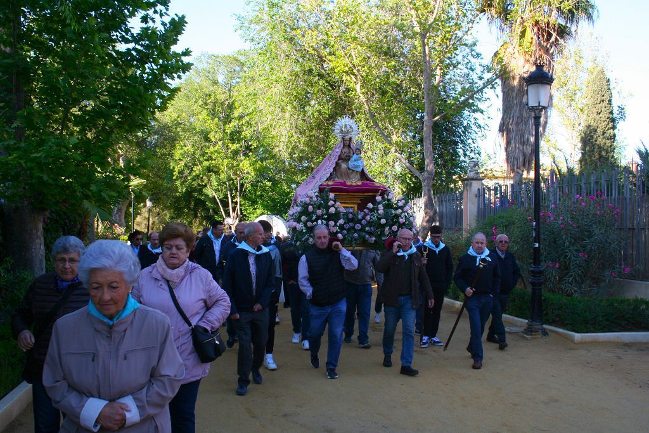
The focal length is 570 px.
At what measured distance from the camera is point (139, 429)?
9.17 feet

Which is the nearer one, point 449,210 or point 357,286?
point 357,286

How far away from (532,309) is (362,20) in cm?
1385

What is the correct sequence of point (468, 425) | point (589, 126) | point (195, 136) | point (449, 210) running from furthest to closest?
point (195, 136) → point (589, 126) → point (449, 210) → point (468, 425)

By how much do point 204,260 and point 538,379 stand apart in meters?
6.20

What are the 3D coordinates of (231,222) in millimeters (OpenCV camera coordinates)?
(-6493, 396, 39750)

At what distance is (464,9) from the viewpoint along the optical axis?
62.5ft

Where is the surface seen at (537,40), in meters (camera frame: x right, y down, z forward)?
(8.02, -6.62, 21.58)

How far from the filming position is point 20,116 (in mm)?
7492

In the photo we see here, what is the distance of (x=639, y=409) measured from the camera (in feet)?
20.4

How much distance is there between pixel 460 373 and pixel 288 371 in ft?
7.73

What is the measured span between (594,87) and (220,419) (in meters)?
30.5

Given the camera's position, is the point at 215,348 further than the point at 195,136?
No

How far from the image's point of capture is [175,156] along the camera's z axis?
38.2m

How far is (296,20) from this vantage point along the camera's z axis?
77.1 ft

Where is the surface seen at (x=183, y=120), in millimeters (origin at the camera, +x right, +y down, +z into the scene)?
(-10341, -7018, 41969)

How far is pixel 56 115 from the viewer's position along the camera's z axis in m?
8.48

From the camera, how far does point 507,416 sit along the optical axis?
5984mm

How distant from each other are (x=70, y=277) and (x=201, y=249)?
6612 millimetres

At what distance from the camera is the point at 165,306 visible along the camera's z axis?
4.06 meters

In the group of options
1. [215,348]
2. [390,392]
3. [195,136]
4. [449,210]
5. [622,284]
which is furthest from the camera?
[195,136]

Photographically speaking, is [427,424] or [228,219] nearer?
[427,424]

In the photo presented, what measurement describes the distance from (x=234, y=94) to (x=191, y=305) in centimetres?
3441
